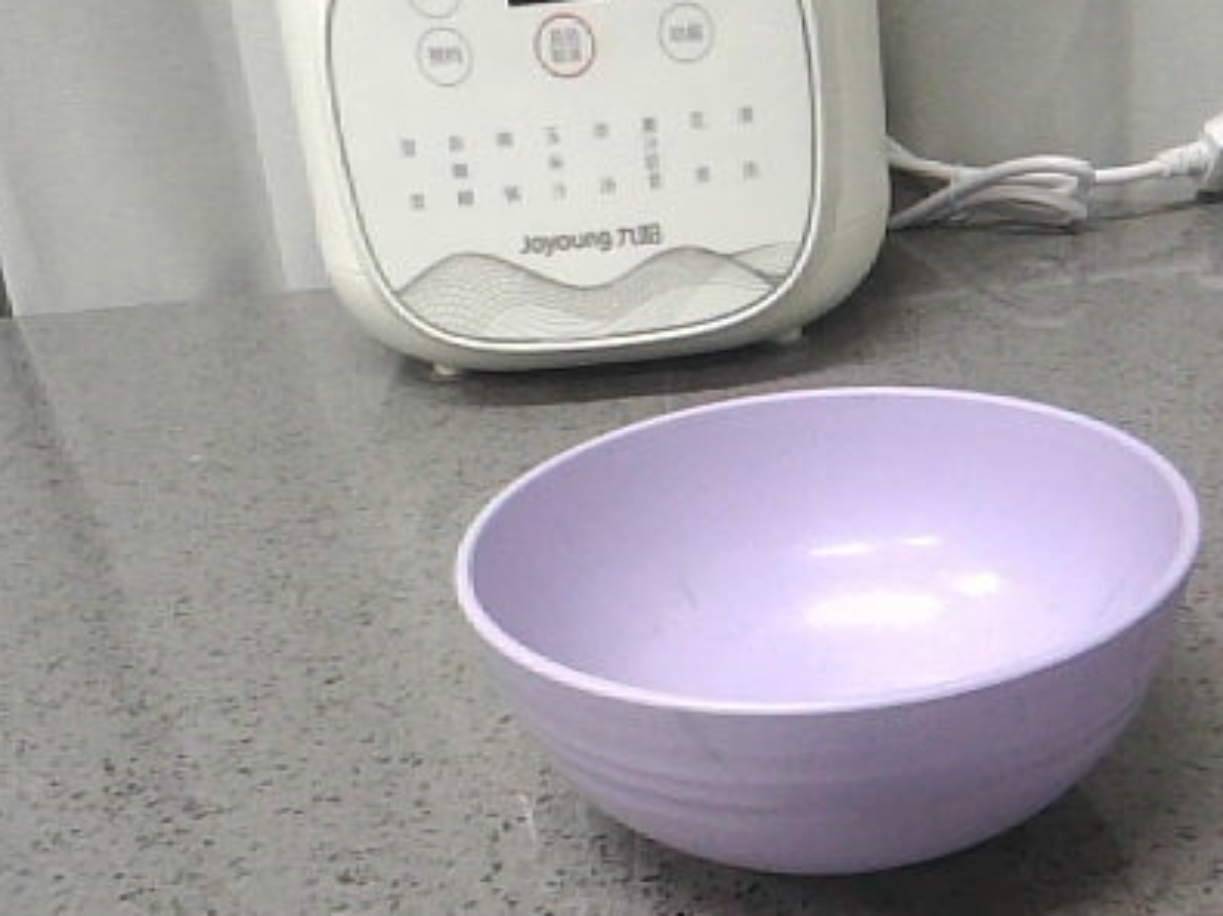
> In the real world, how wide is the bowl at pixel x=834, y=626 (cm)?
I'd say 11.3 centimetres.
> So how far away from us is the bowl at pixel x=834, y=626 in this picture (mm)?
I'd say 332 millimetres.
